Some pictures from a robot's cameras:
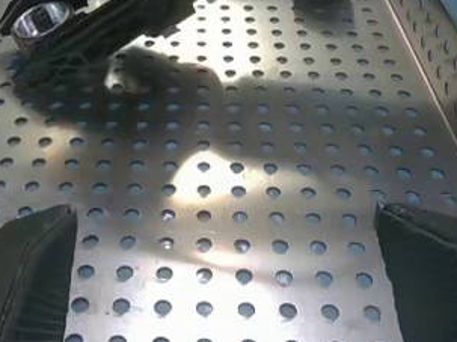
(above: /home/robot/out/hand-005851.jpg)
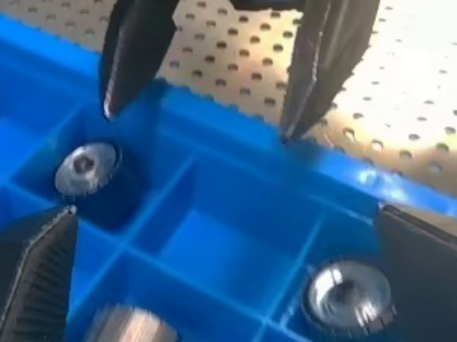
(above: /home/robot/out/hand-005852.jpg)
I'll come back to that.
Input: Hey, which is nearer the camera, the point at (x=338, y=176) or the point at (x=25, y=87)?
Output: point at (x=338, y=176)
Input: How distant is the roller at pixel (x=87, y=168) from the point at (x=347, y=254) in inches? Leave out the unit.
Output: 4.3
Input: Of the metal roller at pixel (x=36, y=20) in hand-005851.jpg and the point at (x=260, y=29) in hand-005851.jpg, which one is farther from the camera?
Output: point at (x=260, y=29) in hand-005851.jpg
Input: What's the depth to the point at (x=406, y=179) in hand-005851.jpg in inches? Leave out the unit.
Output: 10.6
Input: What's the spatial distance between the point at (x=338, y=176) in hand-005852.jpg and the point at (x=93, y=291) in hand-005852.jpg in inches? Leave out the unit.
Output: 3.7
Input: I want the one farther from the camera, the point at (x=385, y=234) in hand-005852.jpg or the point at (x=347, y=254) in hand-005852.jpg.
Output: point at (x=347, y=254) in hand-005852.jpg
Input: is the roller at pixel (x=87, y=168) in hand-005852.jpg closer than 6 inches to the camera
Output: No
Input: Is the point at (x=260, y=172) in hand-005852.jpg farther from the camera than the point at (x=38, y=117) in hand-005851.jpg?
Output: No
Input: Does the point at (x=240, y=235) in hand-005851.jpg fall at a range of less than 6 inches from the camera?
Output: No
